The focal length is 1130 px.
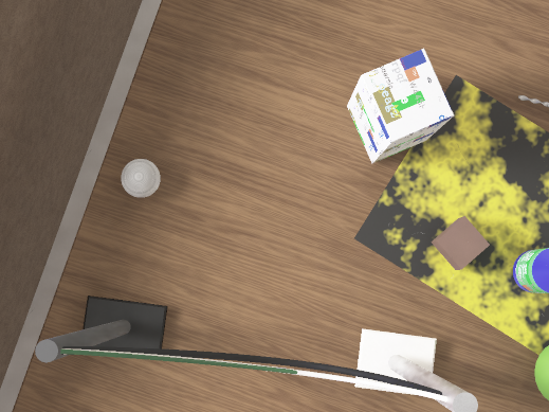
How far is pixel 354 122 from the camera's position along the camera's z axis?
1.262 m

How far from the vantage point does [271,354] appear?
1253 millimetres

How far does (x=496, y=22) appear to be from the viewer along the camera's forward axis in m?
1.280

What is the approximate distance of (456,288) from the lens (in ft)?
4.131

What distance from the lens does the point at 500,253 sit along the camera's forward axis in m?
1.262

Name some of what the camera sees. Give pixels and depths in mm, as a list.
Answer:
- box (399,106): 1078 mm
- block (460,243): 1221 mm

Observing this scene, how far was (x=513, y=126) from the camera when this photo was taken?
127.2cm
